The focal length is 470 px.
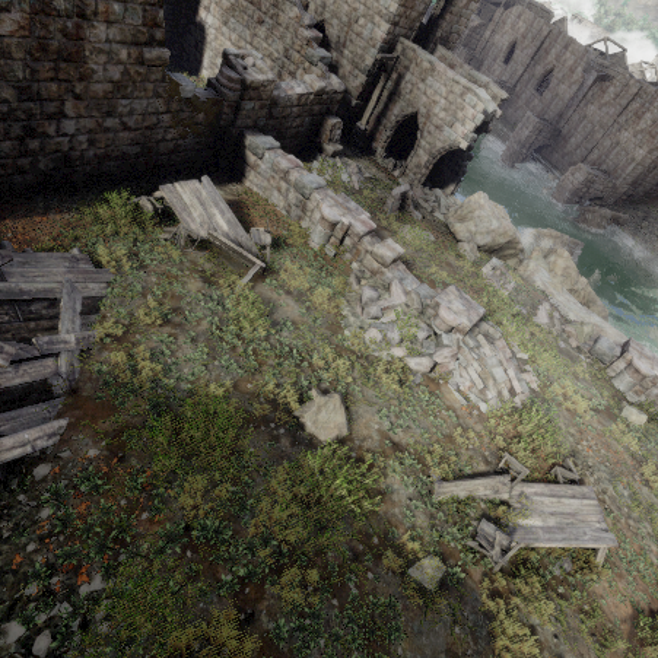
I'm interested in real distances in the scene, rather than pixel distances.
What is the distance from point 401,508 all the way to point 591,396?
8.28 m

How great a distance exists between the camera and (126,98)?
11840mm

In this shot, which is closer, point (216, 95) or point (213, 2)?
point (216, 95)

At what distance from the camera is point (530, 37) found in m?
48.1

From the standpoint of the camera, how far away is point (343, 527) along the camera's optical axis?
869 cm

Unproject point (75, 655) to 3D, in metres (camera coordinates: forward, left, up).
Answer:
(6.29, 3.09, -3.93)

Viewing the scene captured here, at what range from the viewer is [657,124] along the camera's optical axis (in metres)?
34.9

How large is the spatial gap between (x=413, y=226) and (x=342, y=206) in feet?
16.5

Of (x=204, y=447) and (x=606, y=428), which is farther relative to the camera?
(x=606, y=428)

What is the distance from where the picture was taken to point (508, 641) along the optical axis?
800 centimetres

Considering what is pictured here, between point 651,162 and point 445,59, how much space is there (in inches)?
990

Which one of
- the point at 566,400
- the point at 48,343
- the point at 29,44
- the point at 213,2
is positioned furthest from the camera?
the point at 213,2

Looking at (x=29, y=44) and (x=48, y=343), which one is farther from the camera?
(x=29, y=44)

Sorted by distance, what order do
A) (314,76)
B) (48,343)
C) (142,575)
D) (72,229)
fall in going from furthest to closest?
(314,76), (72,229), (48,343), (142,575)

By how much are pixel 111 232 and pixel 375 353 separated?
7.43 meters

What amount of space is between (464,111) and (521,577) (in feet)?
58.7

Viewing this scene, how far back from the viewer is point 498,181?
38.5 metres

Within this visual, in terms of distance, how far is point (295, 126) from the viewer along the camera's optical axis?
17841 mm

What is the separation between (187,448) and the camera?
8.72 meters

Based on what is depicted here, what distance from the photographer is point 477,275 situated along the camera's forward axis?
56.4 ft

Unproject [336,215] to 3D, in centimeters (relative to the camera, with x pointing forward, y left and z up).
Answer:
(1388, -24, 352)

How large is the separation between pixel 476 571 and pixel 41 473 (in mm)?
7552

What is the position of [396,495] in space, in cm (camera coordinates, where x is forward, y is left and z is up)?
(949, -133, -318)
